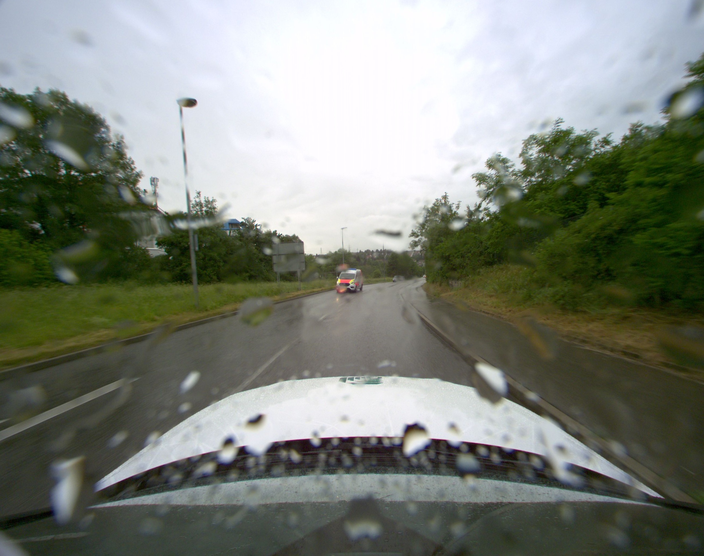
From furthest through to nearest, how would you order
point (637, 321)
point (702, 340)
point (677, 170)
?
point (637, 321) > point (677, 170) > point (702, 340)

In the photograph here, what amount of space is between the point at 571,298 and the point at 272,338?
7636 millimetres

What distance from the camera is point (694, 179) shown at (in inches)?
165

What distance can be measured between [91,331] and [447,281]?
784 inches

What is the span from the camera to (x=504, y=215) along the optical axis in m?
13.3

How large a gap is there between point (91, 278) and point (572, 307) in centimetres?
2955

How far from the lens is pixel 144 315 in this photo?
8.28 meters

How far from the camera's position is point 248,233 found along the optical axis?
4146 centimetres

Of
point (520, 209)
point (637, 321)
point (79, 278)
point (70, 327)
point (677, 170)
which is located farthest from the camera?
point (79, 278)

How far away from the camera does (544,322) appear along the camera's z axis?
6.53 meters

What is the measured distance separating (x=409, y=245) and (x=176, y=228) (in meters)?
29.5

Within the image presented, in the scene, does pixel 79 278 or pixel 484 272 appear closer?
pixel 484 272

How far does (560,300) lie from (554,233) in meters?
2.75

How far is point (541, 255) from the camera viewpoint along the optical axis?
27.8ft

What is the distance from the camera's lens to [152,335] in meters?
6.65

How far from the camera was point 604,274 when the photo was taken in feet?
21.1

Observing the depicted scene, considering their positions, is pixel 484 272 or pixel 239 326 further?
pixel 484 272

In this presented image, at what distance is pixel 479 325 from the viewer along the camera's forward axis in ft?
24.2

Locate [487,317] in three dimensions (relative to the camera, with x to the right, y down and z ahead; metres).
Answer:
(4.31, 1.34, 8.71)

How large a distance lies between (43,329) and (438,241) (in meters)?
23.5

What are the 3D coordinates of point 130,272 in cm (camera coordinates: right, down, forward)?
(-1960, -33, 2277)

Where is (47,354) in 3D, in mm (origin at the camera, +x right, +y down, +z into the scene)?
(-5545, 1374, 4717)

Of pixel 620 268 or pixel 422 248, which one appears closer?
pixel 620 268
